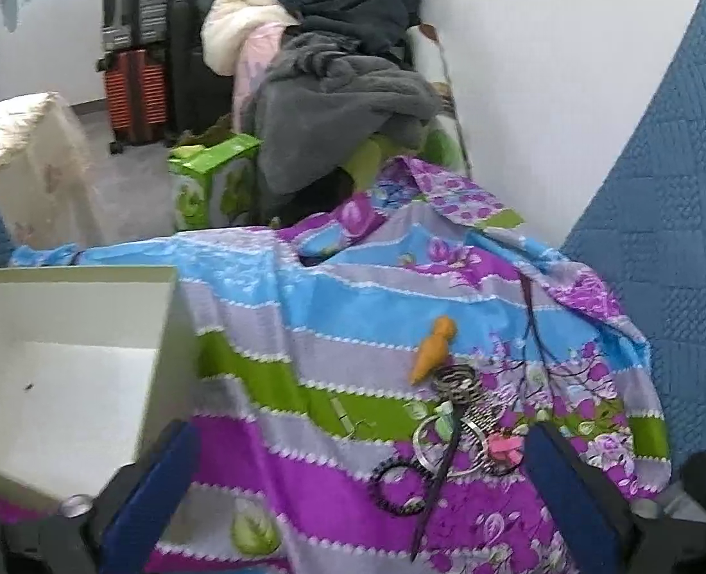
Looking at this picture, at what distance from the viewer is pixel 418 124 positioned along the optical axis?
0.64 meters

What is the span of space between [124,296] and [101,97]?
211.6 centimetres

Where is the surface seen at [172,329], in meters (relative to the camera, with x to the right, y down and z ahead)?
(-0.121, 0.027, 0.244)

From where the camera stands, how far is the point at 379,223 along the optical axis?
62.9cm

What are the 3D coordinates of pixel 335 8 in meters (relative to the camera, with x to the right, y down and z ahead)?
(-0.043, -0.638, 0.736)

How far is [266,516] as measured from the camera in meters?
0.25

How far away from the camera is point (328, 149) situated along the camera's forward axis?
641mm

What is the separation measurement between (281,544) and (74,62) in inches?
91.96

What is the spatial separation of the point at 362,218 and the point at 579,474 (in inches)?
24.20

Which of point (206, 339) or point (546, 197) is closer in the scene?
point (206, 339)

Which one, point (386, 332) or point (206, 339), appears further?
point (386, 332)

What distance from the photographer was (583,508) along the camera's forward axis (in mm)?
69

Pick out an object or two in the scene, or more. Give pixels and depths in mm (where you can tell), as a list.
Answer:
- green carton [212,177]: 709 mm
- dark hair stick [434,492]: 279 mm
- black patterned band [456,382]
- open green box [45,376]: 294 mm
- black bead bracelet [395,488]

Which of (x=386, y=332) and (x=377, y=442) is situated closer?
(x=377, y=442)

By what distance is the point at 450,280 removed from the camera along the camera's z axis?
0.45 m

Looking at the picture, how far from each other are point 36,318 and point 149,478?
0.34 m

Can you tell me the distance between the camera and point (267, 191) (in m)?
0.79

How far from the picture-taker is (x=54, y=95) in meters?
0.52
